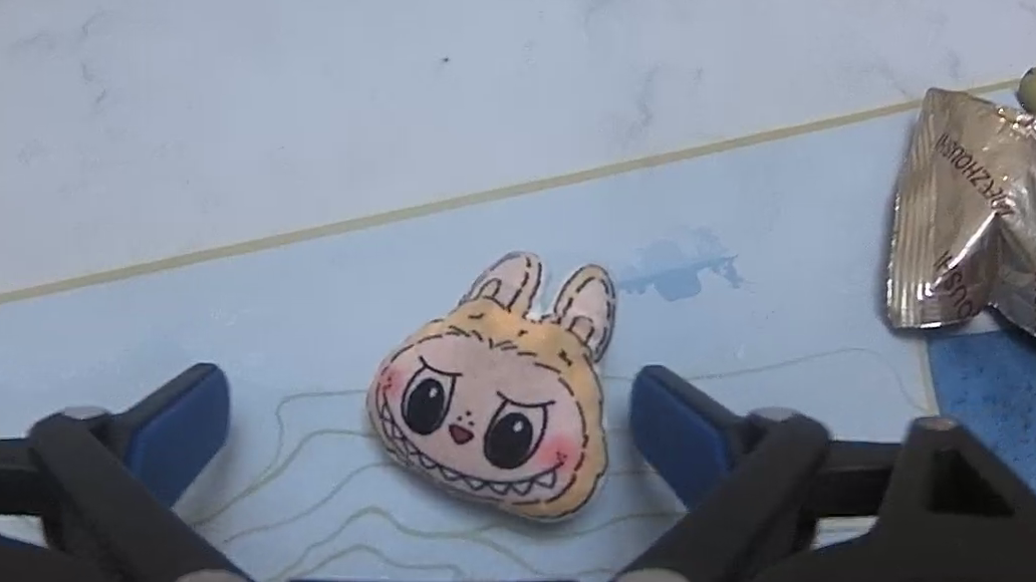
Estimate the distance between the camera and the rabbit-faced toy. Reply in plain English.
Relative to the camera, the rabbit-faced toy sits at a depth of 14.2 cm.
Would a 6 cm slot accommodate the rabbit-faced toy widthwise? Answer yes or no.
Yes.
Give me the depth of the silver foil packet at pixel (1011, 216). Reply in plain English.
Relative to the camera, the silver foil packet at pixel (1011, 216) sits at a depth of 16.2 cm.
